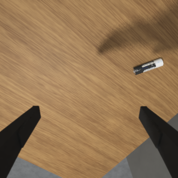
Operator: Would lining up on the battery @ (148, 66) mean heading right? (Y/N)
Robot: Y.
Operator: Determine the axial distance between the fingertips and the battery @ (148, 66).
Robot: 7.2 inches.
